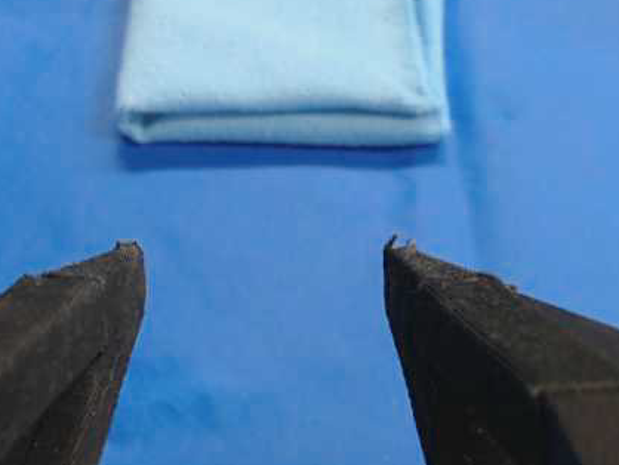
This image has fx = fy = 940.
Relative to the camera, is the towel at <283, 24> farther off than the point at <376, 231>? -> Yes
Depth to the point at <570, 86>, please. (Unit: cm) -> 43.4 cm
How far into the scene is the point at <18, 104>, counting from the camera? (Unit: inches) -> 16.4 in
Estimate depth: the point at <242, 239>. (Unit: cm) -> 37.4 cm
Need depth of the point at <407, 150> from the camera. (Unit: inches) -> 16.0 in
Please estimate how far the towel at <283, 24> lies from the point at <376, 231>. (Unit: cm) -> 12.4 cm
